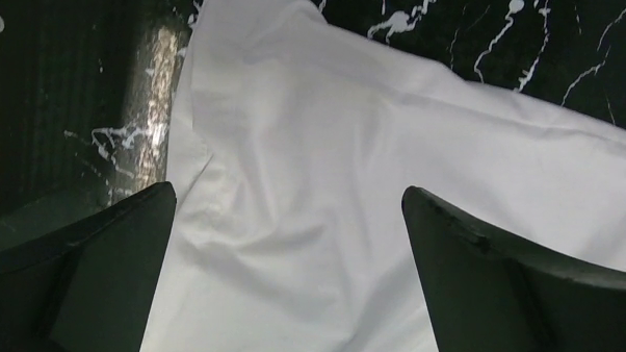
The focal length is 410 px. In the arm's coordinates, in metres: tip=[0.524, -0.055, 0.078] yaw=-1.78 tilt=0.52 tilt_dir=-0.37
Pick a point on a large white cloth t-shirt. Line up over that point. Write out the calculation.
Large white cloth t-shirt: pixel (306, 126)
Where the gripper would land: (279, 140)
Error right in the image: about 0.014 m
Error up in the image: about 0.007 m
Image right, in the arm's axes = (cos(yaw), sin(yaw)) = (cos(-1.78), sin(-1.78)) = (-0.208, -0.978)
Image up, in the arm's axes = (-sin(yaw), cos(yaw)) = (0.978, -0.208)
Move = error right * image right + error up * image up = 0.014 * (-0.208, -0.978) + 0.007 * (0.978, -0.208) = (0.004, -0.015) m
New position = tip + move = (0.524, -0.055) + (0.004, -0.015) = (0.528, -0.070) m
Distance to move = sqrt(0.004^2 + (-0.015)^2) = 0.016 m
Lined up before moving (within 0.02 m)? 0.016 < 0.02, so yes
